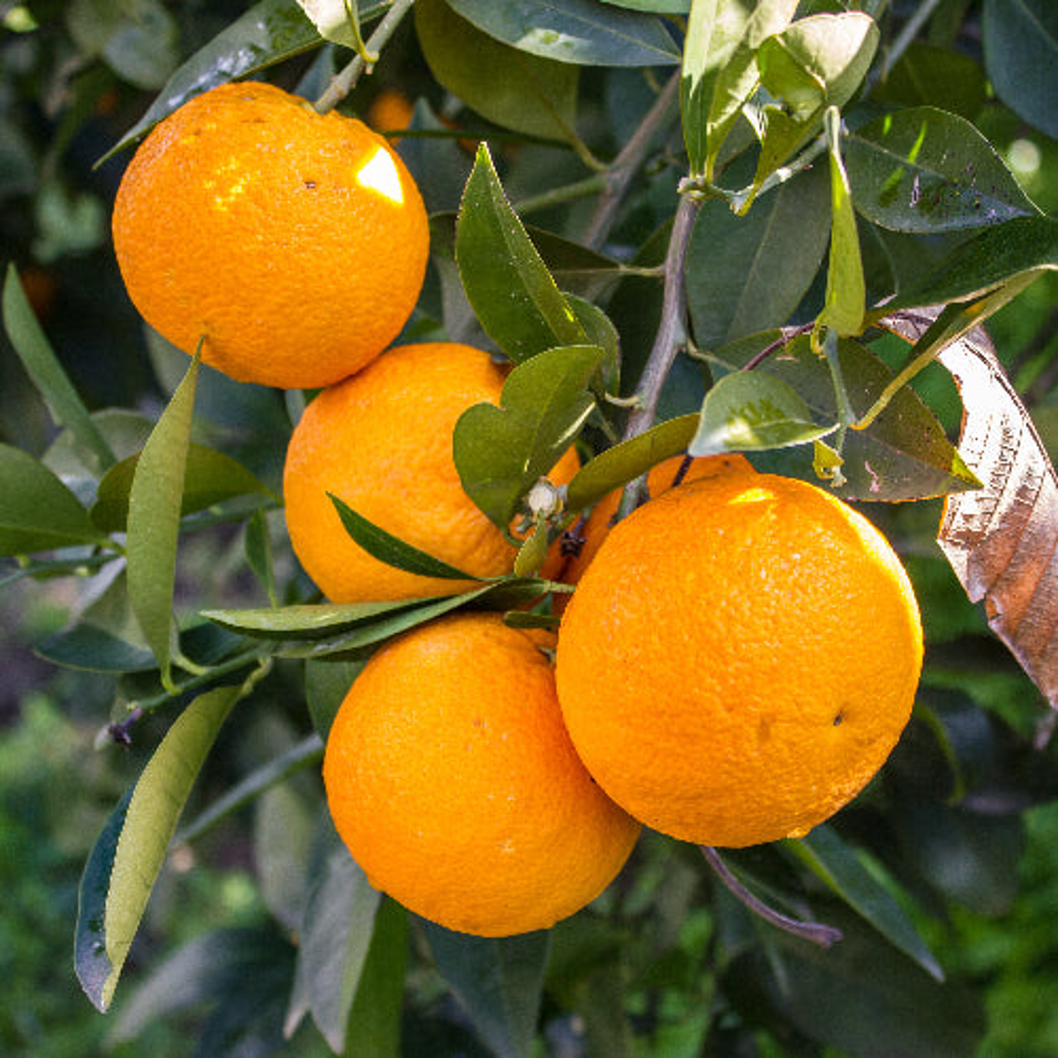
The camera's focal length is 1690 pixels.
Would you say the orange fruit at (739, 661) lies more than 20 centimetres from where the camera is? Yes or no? yes
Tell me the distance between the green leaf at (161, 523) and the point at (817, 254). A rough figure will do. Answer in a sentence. The actual distance between the green leaf at (161, 523) and the point at (817, 254) is close to 18 centimetres.
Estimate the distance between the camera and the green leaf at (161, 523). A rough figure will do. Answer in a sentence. The camera depth at the green leaf at (161, 523) is 38 centimetres.
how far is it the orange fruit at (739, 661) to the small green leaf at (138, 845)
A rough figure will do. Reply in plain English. Straight-line distance, the orange fruit at (739, 661) to the small green leaf at (138, 845): 14 centimetres.
